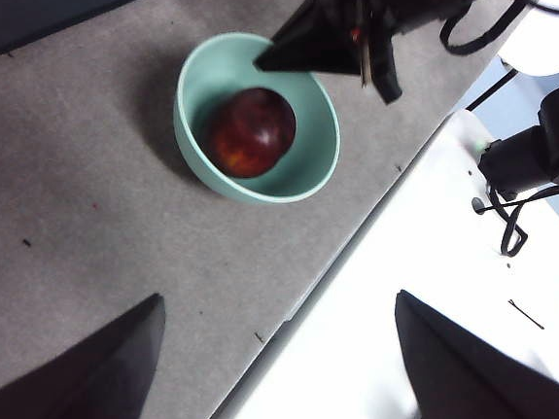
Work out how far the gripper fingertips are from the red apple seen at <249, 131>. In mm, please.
Approximately 184 mm.

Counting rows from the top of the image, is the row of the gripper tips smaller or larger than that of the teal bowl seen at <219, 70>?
The row number is larger for the gripper tips.

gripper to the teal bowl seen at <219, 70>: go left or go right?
The answer is left.

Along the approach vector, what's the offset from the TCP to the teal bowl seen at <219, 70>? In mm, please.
Something like 228 mm.

